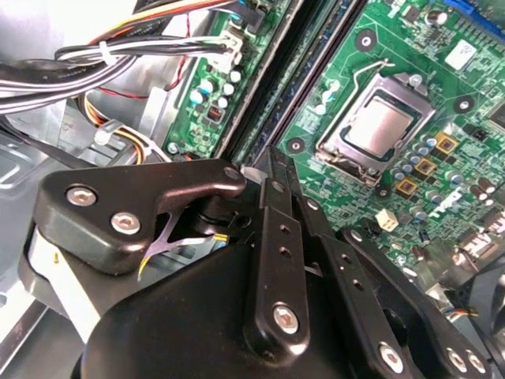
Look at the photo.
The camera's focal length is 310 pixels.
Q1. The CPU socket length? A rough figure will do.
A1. 7 centimeters

